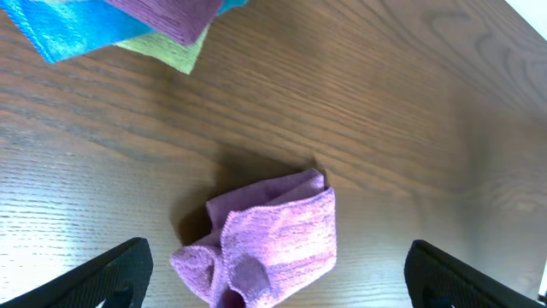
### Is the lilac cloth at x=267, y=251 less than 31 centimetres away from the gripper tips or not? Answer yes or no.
Yes.

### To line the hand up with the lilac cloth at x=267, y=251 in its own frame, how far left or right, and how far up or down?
Left by 0.7 centimetres and down by 11.3 centimetres.

